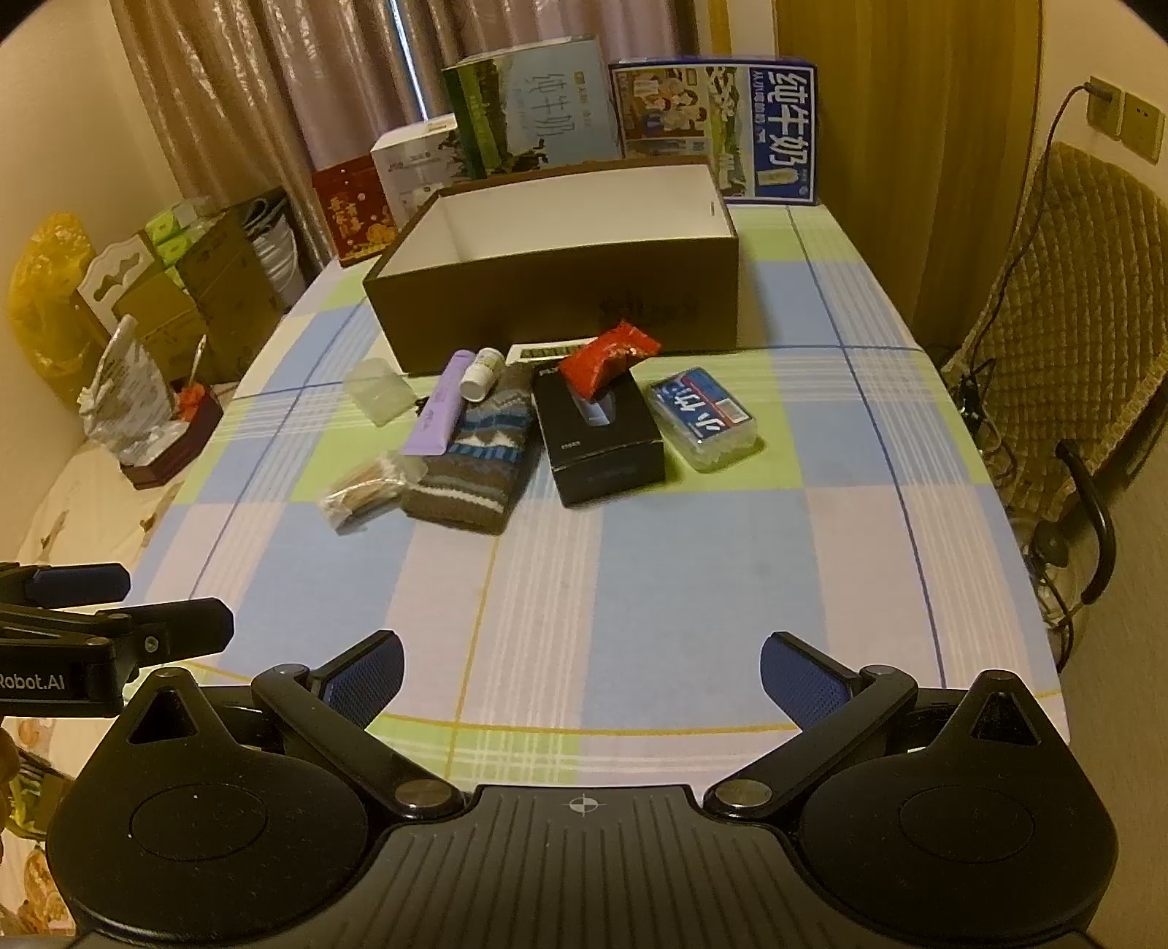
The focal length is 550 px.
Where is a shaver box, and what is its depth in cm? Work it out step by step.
Position in the image: (606, 446)
Edges: (544, 439), (649, 411)
Span in pixels = √((649 − 544)² + (439 − 411)²) = 109 px
True span ≈ 7.8 cm
Depth = focal length × true span / span in pixels = 550 × 7.8 / 109 = 39.4 cm
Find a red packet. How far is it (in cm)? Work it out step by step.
Position in the image: (622, 347)
Edges: (570, 384), (644, 333)
Span in pixels = √((644 − 570)² + (384 − 333)²) = 90 px
True span ≈ 7.1 cm
Depth = focal length × true span / span in pixels = 550 × 7.1 / 90 = 43.4 cm
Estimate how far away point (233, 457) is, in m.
0.52
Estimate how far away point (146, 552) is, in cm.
44.7
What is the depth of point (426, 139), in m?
0.60
